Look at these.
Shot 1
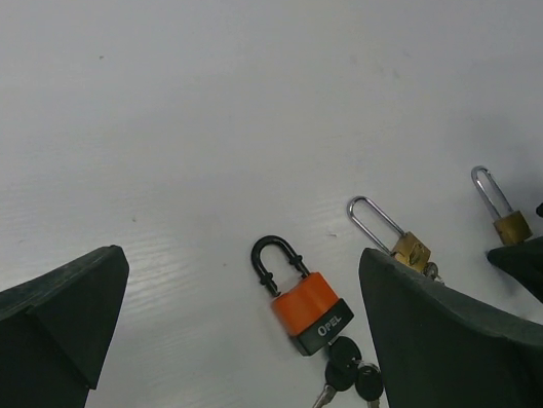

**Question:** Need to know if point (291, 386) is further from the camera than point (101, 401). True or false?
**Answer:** true

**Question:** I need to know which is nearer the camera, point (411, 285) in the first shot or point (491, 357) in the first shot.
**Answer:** From the camera's viewpoint, the closer of point (411, 285) in the first shot and point (491, 357) in the first shot is point (491, 357) in the first shot.

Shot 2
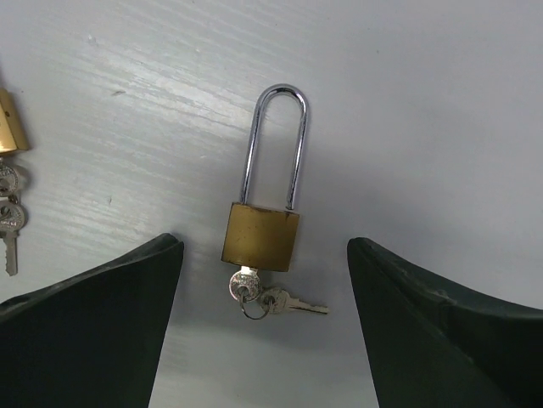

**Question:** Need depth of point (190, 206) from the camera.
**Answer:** Looking through the camera, point (190, 206) is about 15.3 centimeters away.

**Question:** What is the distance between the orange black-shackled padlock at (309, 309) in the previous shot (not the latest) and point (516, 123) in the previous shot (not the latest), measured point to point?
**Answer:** The straight-line distance between the orange black-shackled padlock at (309, 309) in the previous shot (not the latest) and point (516, 123) in the previous shot (not the latest) is 32.3 centimeters.

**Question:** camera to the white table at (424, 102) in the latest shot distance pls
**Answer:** In camera coordinates, the white table at (424, 102) in the latest shot has a depth of 15.4 centimeters.

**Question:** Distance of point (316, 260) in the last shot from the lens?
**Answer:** From the lens, point (316, 260) in the last shot is about 16.1 centimeters away.

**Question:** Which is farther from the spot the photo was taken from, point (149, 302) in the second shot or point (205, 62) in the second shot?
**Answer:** Of point (149, 302) in the second shot and point (205, 62) in the second shot, the more distant from the viewpoint is point (205, 62) in the second shot.

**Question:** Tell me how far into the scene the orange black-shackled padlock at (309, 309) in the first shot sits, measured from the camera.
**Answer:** The camera sees the orange black-shackled padlock at (309, 309) in the first shot at a depth of 27.6 centimeters.

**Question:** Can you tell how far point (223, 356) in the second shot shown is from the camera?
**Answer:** The depth at point (223, 356) in the second shot shown is 16.4 centimeters.

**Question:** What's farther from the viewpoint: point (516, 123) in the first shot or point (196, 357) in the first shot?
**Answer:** Comparing point (516, 123) in the first shot with point (196, 357) in the first shot, the object at greater depth is point (516, 123) in the first shot.

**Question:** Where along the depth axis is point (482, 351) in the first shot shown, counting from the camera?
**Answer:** The camera sees point (482, 351) in the first shot shown at a depth of 7.0 centimeters.

